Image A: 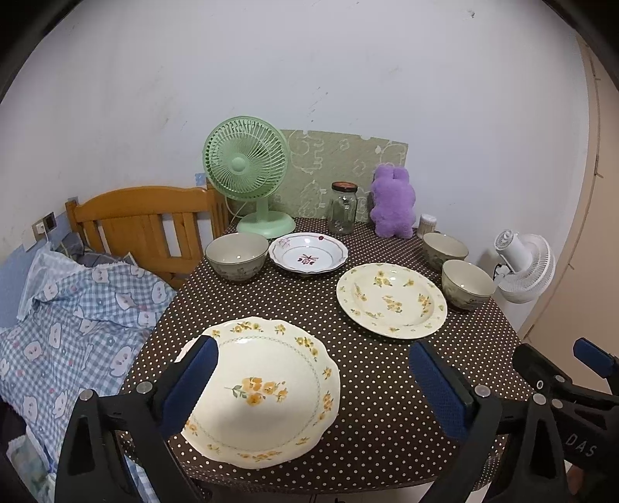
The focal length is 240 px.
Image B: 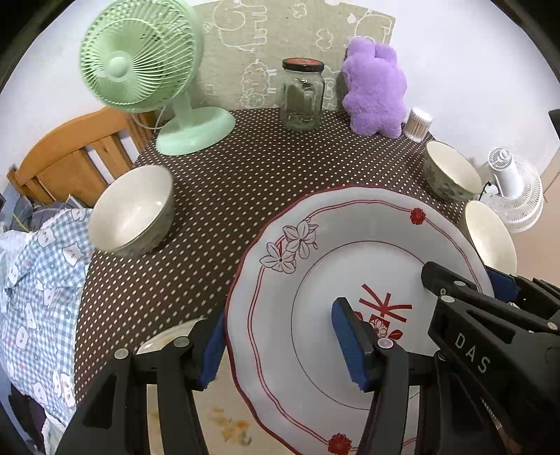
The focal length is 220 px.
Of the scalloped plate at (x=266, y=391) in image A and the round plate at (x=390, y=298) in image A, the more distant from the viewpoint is the round plate.
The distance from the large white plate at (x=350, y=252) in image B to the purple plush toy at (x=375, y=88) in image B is 36.2 cm.
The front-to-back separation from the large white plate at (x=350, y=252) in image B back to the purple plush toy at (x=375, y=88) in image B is 15.8 cm.
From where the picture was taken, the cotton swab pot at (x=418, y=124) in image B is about 35.1 cm away.
